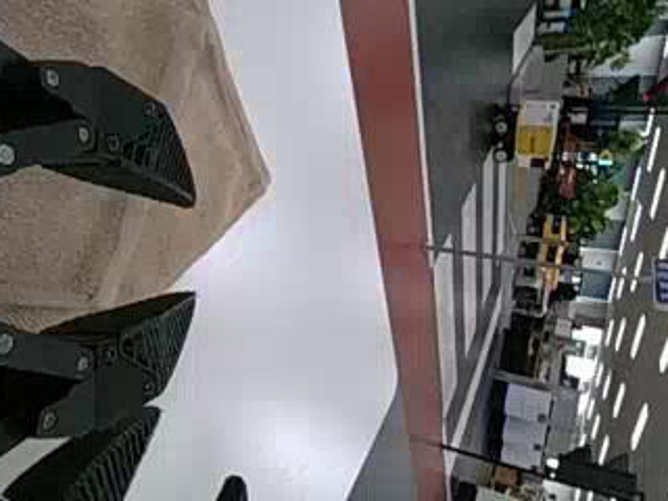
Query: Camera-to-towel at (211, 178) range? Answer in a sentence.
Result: I'd say 32 cm.
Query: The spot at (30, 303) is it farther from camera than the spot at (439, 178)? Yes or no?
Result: No
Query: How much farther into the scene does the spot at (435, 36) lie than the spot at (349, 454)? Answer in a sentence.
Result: The spot at (435, 36) is farther by 253 cm.
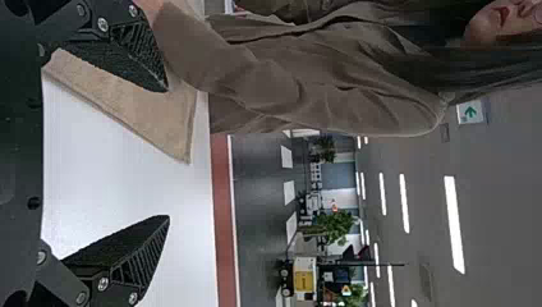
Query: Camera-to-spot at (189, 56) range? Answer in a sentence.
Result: I'd say 47 cm.
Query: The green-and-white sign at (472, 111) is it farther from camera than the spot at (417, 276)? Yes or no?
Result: No
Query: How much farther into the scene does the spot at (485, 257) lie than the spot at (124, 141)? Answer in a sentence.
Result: The spot at (485, 257) is farther by 261 cm.
